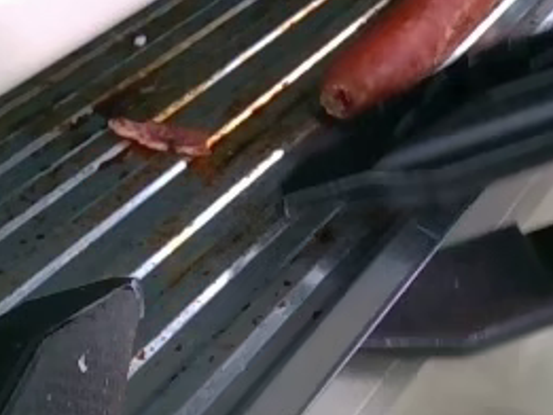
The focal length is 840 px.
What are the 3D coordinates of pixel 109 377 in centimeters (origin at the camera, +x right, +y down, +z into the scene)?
(-1.8, 1.9, 9.3)

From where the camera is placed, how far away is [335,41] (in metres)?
0.22

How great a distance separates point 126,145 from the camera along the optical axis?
197 mm

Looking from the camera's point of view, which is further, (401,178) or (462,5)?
(462,5)

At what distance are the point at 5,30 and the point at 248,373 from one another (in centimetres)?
9.2

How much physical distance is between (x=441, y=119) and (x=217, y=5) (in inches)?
3.90

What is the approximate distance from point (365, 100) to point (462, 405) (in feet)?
0.37

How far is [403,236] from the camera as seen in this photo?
163 mm

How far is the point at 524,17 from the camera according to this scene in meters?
0.24

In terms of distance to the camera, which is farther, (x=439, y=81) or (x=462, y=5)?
(x=462, y=5)

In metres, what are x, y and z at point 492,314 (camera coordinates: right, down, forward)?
(0.048, 0.024, 0.182)

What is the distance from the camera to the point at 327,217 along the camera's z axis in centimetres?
17.5

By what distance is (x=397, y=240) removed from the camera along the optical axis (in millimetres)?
163

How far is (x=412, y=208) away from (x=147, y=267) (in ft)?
0.18

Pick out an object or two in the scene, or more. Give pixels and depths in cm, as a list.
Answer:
- sausage tray [94,259]: 17.4 cm

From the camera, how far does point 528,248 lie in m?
0.19

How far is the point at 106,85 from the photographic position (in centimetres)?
21.0
